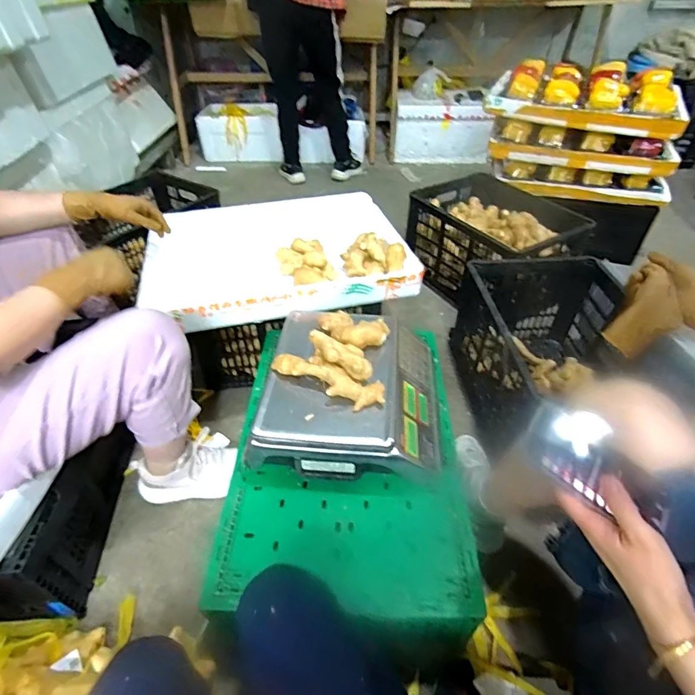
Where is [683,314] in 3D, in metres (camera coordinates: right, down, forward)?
(0.464, -0.045, 0.581)

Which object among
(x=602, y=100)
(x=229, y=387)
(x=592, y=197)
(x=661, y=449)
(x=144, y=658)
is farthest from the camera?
(x=592, y=197)

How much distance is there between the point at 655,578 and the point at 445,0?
250.6 cm

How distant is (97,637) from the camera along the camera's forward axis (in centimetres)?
71.0

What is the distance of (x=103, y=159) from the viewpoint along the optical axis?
60.15 inches

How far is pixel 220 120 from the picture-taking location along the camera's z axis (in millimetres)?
2332

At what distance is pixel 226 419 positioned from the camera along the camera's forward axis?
3.624 ft

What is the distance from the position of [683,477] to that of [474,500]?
41.7 centimetres

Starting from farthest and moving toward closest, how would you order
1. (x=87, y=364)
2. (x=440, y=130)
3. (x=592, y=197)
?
(x=440, y=130)
(x=592, y=197)
(x=87, y=364)

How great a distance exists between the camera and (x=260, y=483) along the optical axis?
2.359 feet

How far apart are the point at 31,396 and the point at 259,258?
0.56 metres

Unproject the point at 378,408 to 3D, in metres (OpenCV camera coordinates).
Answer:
(0.050, 0.099, 0.689)

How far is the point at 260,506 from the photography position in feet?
2.26

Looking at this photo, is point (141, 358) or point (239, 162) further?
point (239, 162)

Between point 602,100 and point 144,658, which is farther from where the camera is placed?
point 602,100

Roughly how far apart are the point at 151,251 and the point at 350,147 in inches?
64.41

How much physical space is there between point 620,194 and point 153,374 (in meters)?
1.70

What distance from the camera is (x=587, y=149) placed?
4.773ft

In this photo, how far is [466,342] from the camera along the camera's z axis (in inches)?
48.21

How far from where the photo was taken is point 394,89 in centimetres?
230.0

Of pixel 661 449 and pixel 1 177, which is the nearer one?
pixel 661 449

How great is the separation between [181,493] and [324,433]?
0.42m

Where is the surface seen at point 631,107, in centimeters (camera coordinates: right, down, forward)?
(93.5, -79.0, 138.6)
